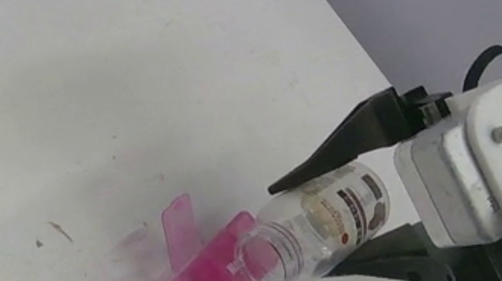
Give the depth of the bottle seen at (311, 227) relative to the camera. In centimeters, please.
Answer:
31.3 cm
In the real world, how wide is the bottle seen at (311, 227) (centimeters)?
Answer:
4.7 cm
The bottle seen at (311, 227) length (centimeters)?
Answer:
9.7 cm
